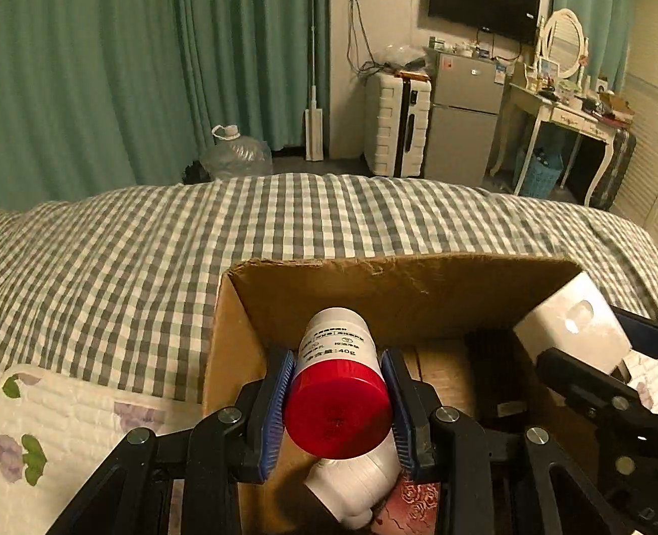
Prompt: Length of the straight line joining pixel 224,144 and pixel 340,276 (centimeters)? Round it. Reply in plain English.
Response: As the crow flies, pixel 224,144 to pixel 340,276 is 136 cm.

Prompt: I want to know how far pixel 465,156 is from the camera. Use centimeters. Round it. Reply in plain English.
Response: The distance between the lens and pixel 465,156 is 158 cm.

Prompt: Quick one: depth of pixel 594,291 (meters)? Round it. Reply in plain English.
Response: In this image, the depth of pixel 594,291 is roughly 0.11 m.

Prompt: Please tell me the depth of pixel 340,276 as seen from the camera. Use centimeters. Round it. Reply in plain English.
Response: From where the picture was taken, pixel 340,276 is about 15 cm away.

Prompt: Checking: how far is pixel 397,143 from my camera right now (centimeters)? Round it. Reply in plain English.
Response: Measured from the camera, pixel 397,143 is 152 cm away.

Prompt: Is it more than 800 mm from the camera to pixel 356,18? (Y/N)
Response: Y

